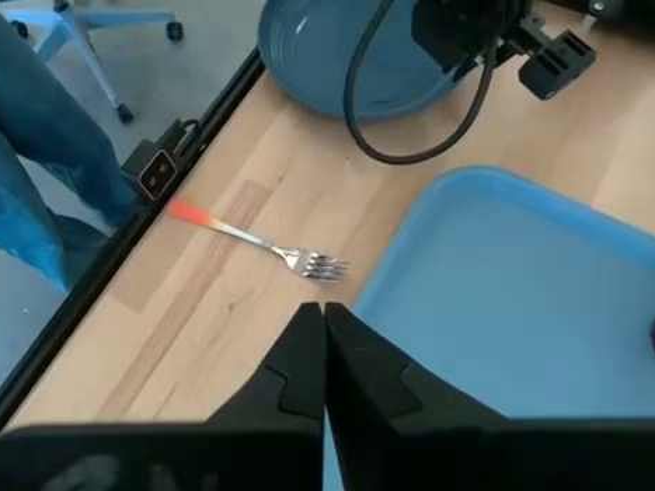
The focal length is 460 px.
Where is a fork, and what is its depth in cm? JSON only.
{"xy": [314, 265], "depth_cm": 44.3}
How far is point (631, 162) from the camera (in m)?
0.451
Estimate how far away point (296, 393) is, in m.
0.066
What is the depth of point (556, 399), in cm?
38.0
